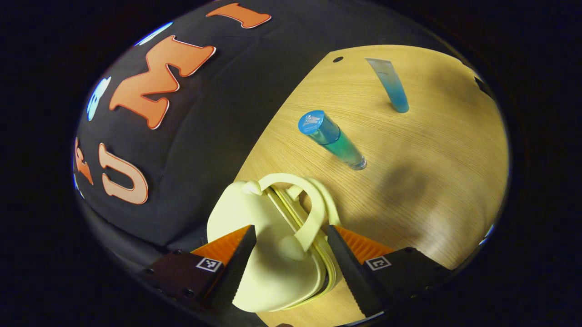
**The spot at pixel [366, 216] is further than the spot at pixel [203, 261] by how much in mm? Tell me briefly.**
Approximately 157 millimetres.

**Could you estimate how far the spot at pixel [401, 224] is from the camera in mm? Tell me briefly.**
Somewhere near 166 millimetres.

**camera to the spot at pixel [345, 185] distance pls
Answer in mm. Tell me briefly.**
It's roughly 275 millimetres from the lens.

